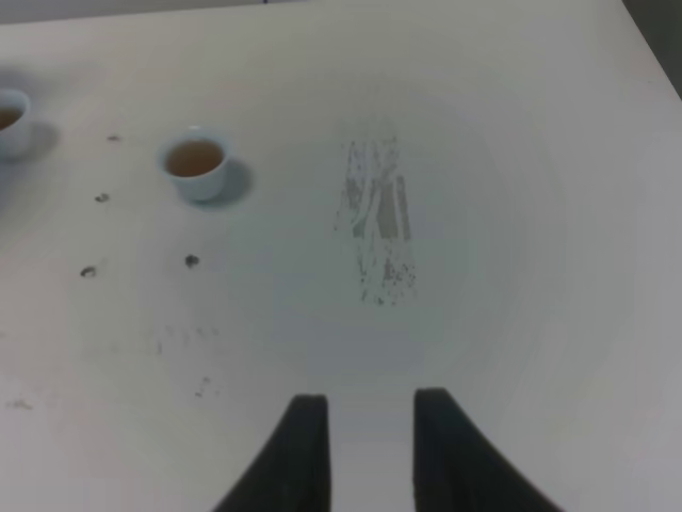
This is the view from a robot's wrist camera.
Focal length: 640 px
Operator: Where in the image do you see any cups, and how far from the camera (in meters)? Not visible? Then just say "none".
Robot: column 196, row 162, 0.494 metres
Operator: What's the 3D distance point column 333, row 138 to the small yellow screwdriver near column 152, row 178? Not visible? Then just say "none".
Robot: none
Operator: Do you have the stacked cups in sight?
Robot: No.
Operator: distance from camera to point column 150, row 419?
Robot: About 0.388 metres.
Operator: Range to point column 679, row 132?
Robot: About 0.527 metres.
